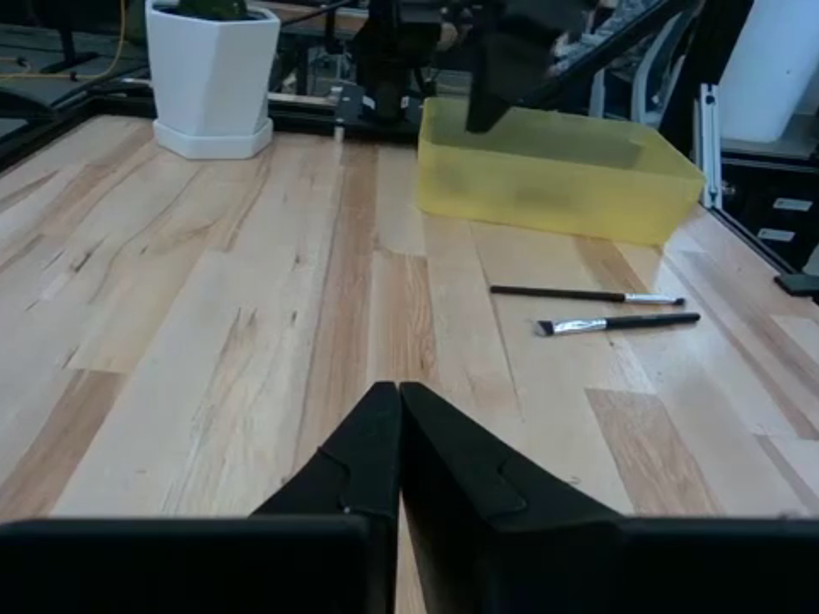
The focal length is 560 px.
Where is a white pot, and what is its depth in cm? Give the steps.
Position in the image: (210, 57)
Opposite edges: (153, 78), (267, 85)
Size in the image = sqrt((267 - 153)**2 + (85 - 78)**2) = 114 px
True size ~ 11.7 cm
Distance = focal length * true size / size in the image = 560 * 11.7 / 114 = 57.5 cm
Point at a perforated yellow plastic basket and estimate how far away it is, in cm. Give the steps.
Position in the image: (563, 173)
Opposite edges: (419, 153), (700, 192)
Size in the image = sqrt((700 - 419)**2 + (192 - 153)**2) = 284 px
True size ~ 24.3 cm
Distance = focal length * true size / size in the image = 560 * 24.3 / 284 = 47.9 cm
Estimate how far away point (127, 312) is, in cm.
35.7
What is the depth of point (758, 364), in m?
0.371
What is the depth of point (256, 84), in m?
0.575
